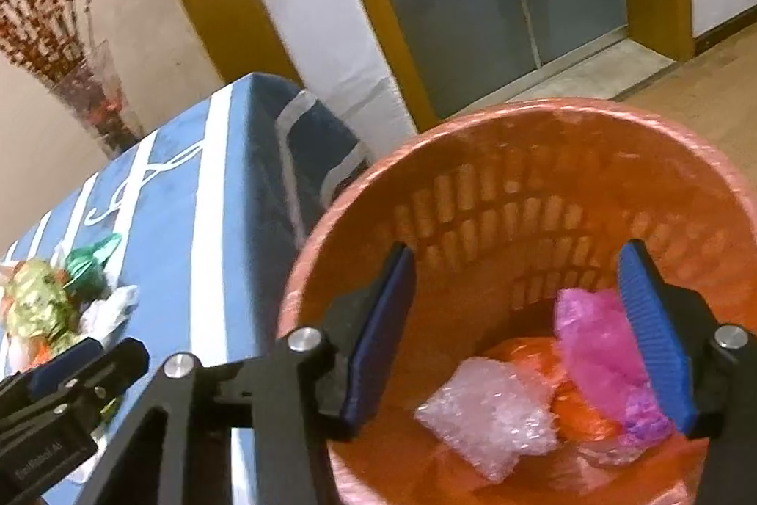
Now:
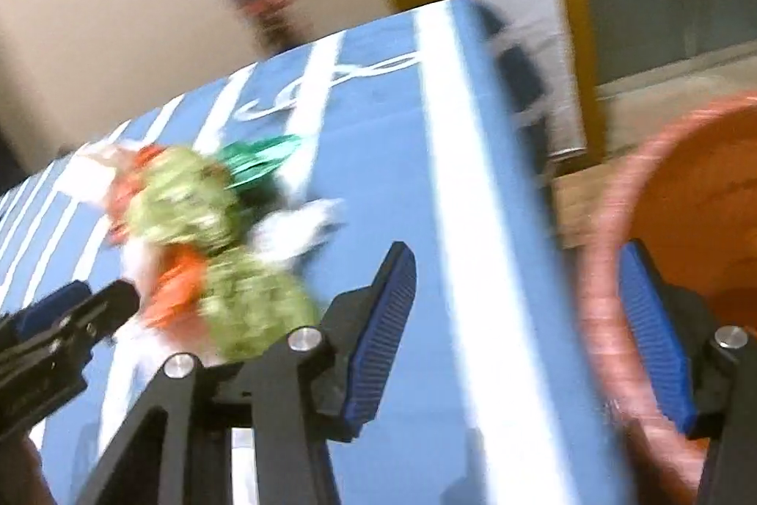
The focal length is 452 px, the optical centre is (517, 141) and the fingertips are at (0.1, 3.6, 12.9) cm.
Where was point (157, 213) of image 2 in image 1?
[22, 316]
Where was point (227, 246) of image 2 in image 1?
[59, 333]
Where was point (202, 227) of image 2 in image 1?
[45, 323]
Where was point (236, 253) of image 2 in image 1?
[66, 337]
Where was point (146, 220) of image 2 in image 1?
[17, 323]
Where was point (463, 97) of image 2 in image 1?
[220, 180]
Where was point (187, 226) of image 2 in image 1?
[38, 323]
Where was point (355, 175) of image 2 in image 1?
[147, 261]
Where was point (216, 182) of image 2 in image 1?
[53, 284]
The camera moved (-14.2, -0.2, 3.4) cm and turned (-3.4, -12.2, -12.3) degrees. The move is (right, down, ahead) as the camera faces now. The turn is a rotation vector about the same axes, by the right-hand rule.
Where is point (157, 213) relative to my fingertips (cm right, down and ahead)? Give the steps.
Same point in image 1: (22, 316)
Lens distortion: too large to triangulate
Estimated depth ≈ 22.0 cm
Right of the camera ≈ -23.3 cm
Down from the camera ≈ 4.6 cm
From the fingertips = (right, down, depth) - fingertips = (-23.3, 4.6, 22.0) - (0.1, 3.6, 12.9) = (-23.4, 1.0, 9.1) cm
Between the fingers? no
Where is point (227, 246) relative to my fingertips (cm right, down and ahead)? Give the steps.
Same point in image 1: (59, 333)
Lens distortion: too large to triangulate
Estimated depth ≈ 21.0 cm
Right of the camera ≈ -16.2 cm
Down from the camera ≈ 5.9 cm
From the fingertips = (right, down, depth) - fingertips = (-16.2, 5.9, 21.0) - (0.1, 3.6, 12.9) = (-16.3, 2.3, 8.1) cm
Between the fingers? no
